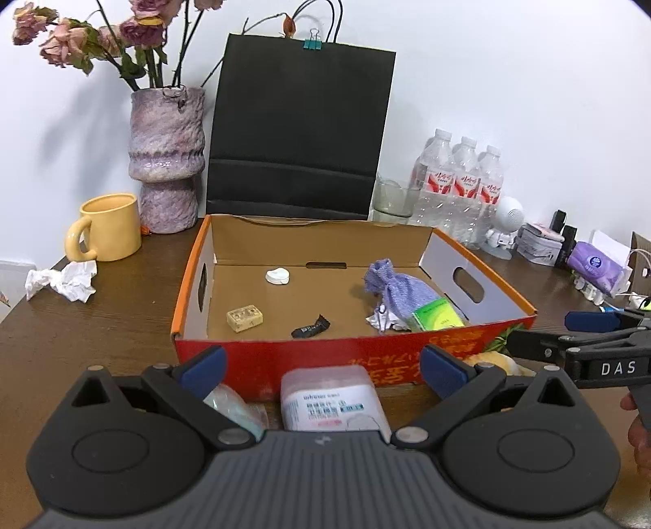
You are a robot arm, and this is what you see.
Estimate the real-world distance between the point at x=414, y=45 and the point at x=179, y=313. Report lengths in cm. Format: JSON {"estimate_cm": 58}
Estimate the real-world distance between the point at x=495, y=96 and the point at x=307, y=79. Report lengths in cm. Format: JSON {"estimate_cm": 41}
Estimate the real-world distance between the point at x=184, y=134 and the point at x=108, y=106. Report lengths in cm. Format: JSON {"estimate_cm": 25}
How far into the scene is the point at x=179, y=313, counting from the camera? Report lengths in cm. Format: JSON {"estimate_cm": 19}
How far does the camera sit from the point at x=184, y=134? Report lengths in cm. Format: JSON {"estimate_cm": 39}
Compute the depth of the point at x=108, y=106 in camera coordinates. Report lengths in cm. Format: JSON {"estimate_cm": 42}
